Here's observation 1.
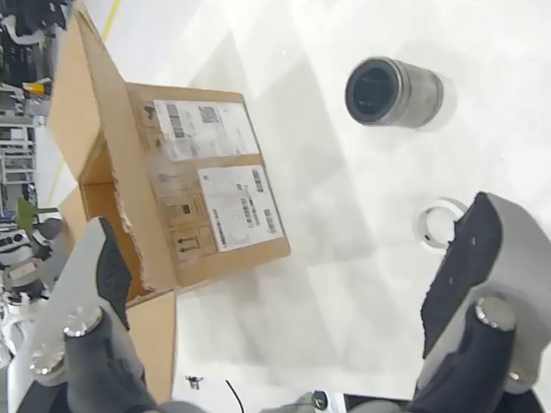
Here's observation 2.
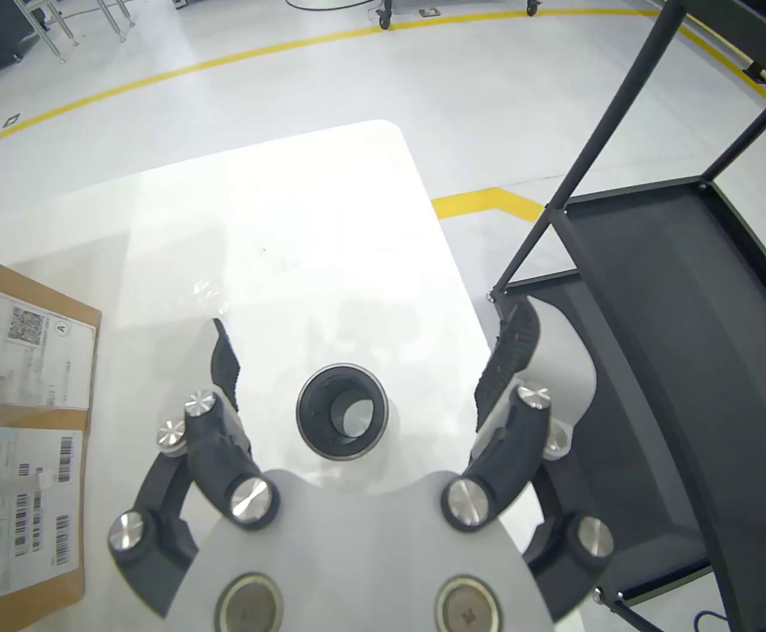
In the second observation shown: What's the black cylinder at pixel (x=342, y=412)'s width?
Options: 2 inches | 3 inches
2 inches
